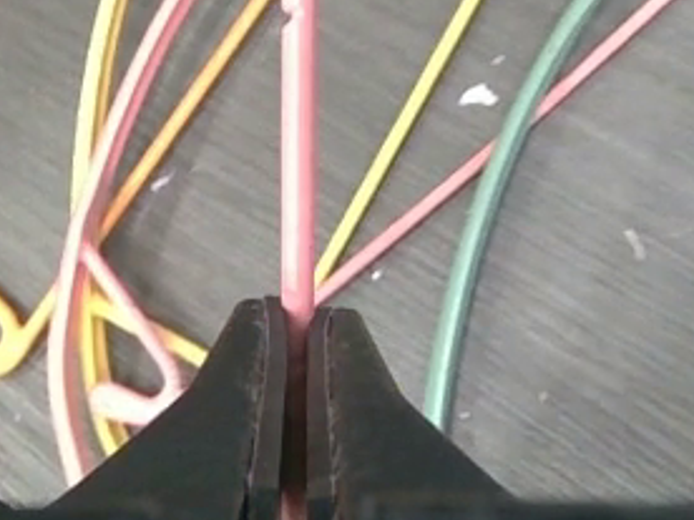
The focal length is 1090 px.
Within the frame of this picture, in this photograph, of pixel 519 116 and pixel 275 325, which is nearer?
pixel 275 325

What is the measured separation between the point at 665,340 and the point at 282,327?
20.8cm

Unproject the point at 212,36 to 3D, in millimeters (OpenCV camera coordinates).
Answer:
(-45, -75, 359)

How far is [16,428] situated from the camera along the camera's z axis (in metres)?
0.36

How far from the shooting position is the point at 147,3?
1.200ft

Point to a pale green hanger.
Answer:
(536, 71)

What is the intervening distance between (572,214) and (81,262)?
15.0 centimetres

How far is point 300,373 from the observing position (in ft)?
0.39

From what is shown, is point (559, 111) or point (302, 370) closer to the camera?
point (302, 370)

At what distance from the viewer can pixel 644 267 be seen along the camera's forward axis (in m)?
0.32

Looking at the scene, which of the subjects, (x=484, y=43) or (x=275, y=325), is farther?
(x=484, y=43)

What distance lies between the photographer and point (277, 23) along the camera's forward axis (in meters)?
0.35

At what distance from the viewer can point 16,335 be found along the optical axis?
0.35 metres

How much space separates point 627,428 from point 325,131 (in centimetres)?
12.8

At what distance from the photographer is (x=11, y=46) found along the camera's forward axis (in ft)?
1.24

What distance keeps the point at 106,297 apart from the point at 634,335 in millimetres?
161

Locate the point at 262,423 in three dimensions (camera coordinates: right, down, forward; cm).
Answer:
(-0.8, 1.5, 10.0)

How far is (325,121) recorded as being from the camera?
34.6 cm
